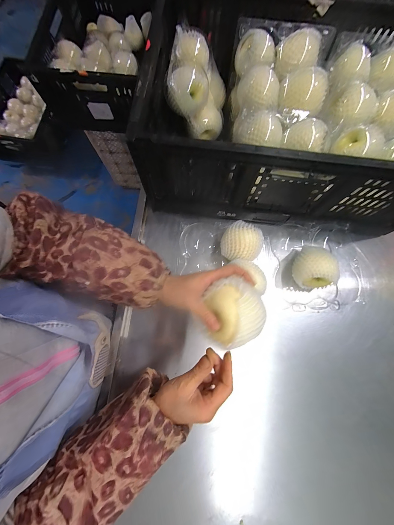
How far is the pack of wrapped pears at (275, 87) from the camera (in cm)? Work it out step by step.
Endpoints: (287, 23), (288, 149)
Physical size ≈ 27.1 cm
Apparent size = √((288 - 287)² + (149 - 23)²) = 126 px
Focal length ≈ 210 px
Depth = focal length × physical size / apparent size = 210 × 27.1 / 126 = 45.2 cm
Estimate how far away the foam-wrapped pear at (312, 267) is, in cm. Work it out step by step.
Endpoints: (291, 268), (339, 268)
Physical size ≈ 10.5 cm
Apparent size = 339 - 291 = 48 px
Depth = focal length × physical size / apparent size = 210 × 10.5 / 48 = 45.9 cm
